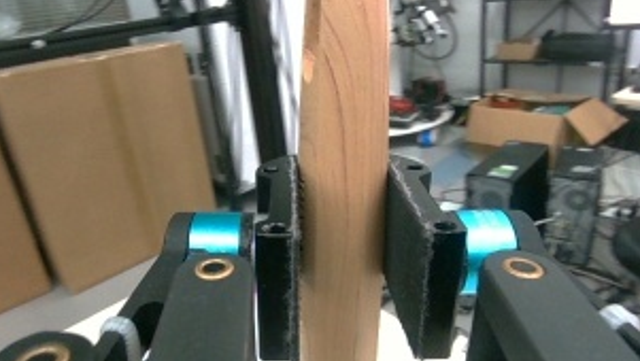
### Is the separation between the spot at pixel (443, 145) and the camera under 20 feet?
yes

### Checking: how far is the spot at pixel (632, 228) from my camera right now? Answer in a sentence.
The spot at pixel (632, 228) sits 3.6 feet from the camera.

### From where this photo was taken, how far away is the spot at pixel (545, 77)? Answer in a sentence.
From where the picture was taken, the spot at pixel (545, 77) is about 9.9 feet away.

